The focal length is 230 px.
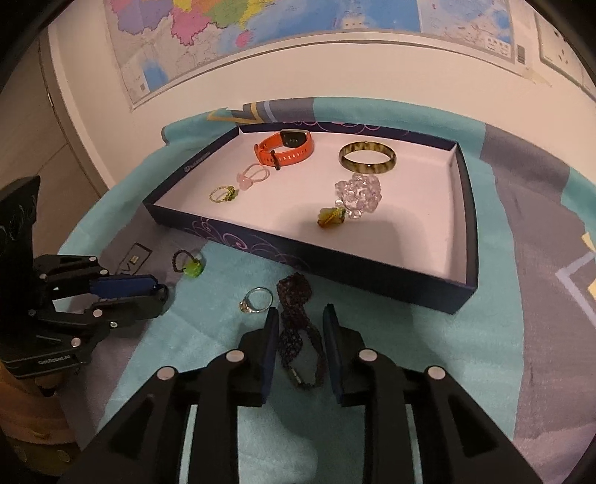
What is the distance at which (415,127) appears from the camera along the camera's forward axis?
0.25 metres

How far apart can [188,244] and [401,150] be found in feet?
0.80

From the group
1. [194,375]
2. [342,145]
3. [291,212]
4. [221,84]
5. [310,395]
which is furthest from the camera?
[221,84]

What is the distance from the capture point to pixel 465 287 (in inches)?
3.56

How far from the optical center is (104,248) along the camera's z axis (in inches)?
8.87

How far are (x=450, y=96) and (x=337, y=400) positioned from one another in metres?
0.35

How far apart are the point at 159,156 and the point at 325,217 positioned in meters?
0.45

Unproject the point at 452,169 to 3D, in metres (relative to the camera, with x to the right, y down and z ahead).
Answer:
(0.163, -0.094, 0.190)

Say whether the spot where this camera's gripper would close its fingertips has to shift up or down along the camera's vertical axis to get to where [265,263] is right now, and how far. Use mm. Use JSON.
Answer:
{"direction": "up", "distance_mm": 32}

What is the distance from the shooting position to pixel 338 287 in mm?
140

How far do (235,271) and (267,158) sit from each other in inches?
5.57

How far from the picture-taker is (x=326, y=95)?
28.7cm

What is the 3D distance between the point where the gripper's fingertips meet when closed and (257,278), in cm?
4.6

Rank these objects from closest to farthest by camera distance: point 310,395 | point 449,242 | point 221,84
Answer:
point 310,395 < point 449,242 < point 221,84

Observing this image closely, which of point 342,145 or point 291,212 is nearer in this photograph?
point 291,212

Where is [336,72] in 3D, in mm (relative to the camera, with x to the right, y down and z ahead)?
(55, -273, 251)

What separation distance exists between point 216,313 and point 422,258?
14.5 cm

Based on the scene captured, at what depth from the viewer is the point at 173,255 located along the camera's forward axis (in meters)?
0.19

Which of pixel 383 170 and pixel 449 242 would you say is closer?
pixel 449 242

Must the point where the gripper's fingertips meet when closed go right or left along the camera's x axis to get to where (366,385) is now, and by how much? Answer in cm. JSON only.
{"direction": "right", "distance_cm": 2.2}

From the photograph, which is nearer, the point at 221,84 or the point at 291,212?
the point at 291,212

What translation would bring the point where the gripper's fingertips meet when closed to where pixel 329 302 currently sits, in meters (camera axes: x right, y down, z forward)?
(0.017, -0.010, 0.006)

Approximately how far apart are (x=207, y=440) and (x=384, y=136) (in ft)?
0.93

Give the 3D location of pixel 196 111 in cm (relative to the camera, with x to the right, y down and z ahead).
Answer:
(-23.8, -33.7, 40.8)

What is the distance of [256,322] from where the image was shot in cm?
13.5

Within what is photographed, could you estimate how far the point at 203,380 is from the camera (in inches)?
2.52

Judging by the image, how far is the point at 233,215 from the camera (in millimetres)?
202
